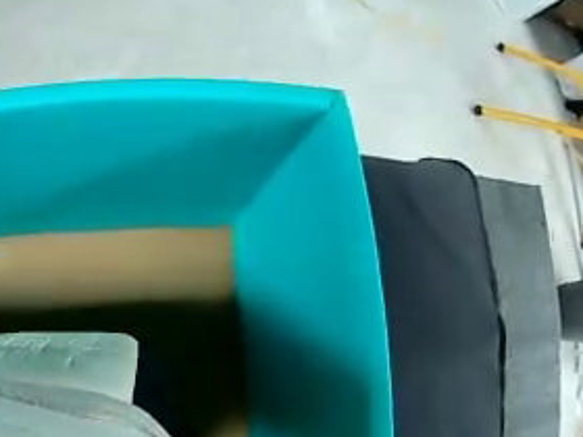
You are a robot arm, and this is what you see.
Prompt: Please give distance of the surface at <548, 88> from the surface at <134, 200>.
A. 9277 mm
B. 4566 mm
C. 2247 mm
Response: C

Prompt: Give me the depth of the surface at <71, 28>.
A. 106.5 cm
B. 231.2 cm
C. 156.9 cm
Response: A

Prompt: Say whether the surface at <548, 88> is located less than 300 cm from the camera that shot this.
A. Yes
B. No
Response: A

